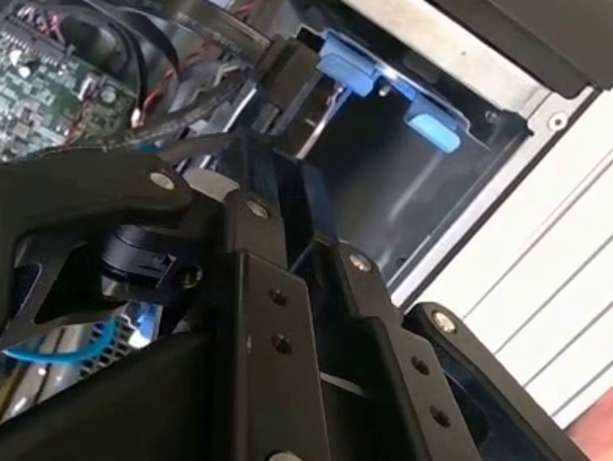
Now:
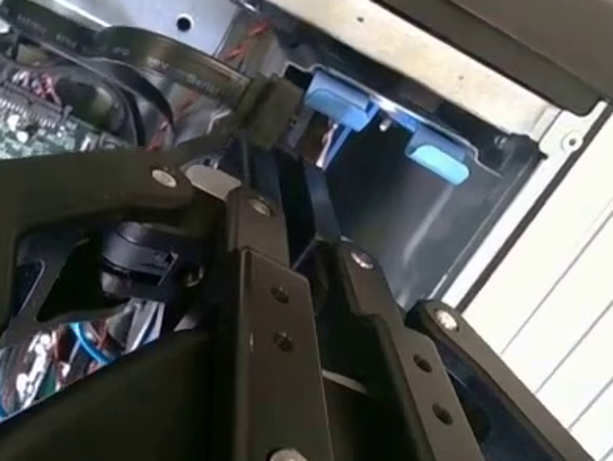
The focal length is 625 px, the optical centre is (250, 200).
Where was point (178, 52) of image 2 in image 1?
[207, 11]
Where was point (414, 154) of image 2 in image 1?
[411, 122]
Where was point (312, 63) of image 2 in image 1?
[323, 27]
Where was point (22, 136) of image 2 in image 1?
[24, 71]
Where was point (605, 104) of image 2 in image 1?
[592, 89]
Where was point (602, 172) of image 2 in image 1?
[580, 150]
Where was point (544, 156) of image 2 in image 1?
[531, 133]
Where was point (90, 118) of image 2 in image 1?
[92, 59]
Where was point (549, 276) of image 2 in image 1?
[519, 245]
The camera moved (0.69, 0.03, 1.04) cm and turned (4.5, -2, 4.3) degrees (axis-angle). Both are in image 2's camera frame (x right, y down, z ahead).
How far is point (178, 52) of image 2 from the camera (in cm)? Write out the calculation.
Same point in image 1: (207, 11)
Lens distortion: small
With the camera's turn undone = (207, 11) rotated by (-4.5, 2, -4.3) degrees = (218, 67)
Disparity in x = 218 - 178 = 40 px
Pixels from centre = 218 - 250 = -32 px
Depth = (focal length × move right - pixels from centre × move ahead) / disparity = (625 × 0.69 - (-32) × 1.04) / 40 = (431.25 - (-33.28)) / 40 = 464.53 / 40 = 11.6 cm
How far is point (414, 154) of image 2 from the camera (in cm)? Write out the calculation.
Same point in image 1: (411, 122)
Lens distortion: small
With the camera's turn undone = (411, 122) rotated by (-4.5, 2, -4.3) degrees = (429, 158)
Disparity in x = 429 - 414 = 15 px
Pixels from centre = 429 - 250 = 179 px
Depth = (focal length × move right - pixels from centre × move ahead) / disparity = (625 × 0.69 - 179 × 1.04) / 15 = (431.25 - 186.16) / 15 = 245.09 / 15 = 16.3 cm
